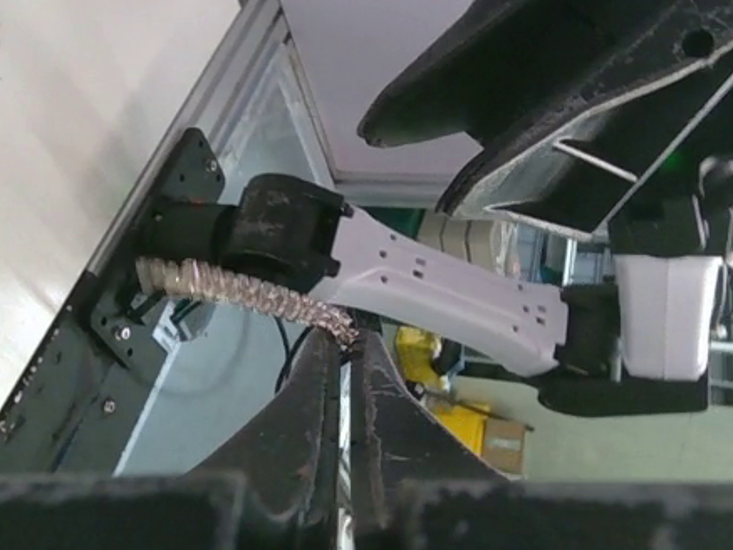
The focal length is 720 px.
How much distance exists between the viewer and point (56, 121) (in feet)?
1.516

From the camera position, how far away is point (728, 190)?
32.9 centimetres

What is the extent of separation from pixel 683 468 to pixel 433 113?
4662 millimetres

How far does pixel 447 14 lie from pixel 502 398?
396.6 cm

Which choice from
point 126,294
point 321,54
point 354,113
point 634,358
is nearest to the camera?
point 634,358

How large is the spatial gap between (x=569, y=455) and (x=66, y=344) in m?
4.379

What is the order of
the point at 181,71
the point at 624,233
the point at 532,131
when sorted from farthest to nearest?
1. the point at 181,71
2. the point at 624,233
3. the point at 532,131

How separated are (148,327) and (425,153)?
0.445 meters

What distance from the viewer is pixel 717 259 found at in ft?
1.291

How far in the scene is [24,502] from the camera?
3.3 cm

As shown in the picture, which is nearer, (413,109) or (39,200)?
(413,109)

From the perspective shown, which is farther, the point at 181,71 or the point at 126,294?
the point at 181,71

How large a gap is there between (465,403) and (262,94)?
157.50 inches

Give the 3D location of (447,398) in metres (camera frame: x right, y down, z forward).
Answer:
(0.494, 0.760, 4.497)

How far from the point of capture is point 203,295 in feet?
1.716

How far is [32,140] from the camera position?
445 mm

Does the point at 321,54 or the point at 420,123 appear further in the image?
the point at 321,54

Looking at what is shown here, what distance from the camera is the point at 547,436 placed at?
448.9cm

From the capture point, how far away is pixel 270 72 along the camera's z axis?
2.410 feet

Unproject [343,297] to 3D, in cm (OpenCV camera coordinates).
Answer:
(-1.7, 1.6, 50.7)

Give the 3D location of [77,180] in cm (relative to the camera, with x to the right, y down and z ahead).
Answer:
(-19.8, -6.5, 48.7)

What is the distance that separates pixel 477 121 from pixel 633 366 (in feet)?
1.140

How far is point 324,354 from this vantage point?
0.123m
